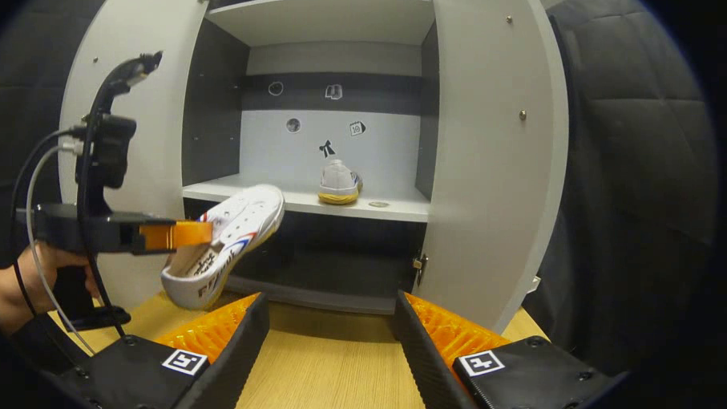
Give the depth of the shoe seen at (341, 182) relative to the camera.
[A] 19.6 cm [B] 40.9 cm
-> [B] 40.9 cm
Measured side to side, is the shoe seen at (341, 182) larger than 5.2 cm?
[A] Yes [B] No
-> [A] Yes
